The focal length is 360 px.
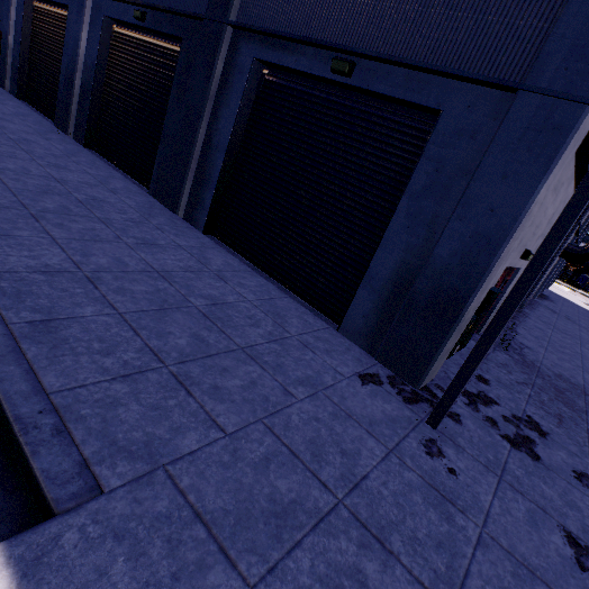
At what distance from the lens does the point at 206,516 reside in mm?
3009

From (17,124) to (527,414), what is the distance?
1783 cm

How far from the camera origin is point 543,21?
5.06 m

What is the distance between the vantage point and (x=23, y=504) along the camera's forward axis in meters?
2.83

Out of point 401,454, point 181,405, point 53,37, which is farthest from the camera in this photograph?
point 53,37

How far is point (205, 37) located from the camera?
30.5 feet

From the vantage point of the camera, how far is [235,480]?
341cm

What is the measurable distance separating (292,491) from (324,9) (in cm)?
860

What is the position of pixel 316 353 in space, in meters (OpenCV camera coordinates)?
(0.39, 1.03, 6.19)

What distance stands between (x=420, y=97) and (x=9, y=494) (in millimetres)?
7432

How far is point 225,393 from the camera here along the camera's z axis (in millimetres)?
4444

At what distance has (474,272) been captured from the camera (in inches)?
221

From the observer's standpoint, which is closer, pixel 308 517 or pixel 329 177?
pixel 308 517

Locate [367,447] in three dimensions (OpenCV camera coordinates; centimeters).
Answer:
(92, 194, 447)

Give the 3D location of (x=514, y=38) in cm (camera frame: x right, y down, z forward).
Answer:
(331, -383, 529)

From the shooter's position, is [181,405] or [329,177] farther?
[329,177]

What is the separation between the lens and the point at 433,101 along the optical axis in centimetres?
608

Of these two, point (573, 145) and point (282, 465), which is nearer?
point (282, 465)

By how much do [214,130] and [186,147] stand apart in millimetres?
1000

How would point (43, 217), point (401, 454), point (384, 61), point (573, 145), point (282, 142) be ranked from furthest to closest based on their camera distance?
point (282, 142) > point (43, 217) > point (384, 61) > point (573, 145) > point (401, 454)

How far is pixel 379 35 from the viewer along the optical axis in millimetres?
6620

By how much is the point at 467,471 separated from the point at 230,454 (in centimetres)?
328

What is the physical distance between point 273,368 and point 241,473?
1.95 meters
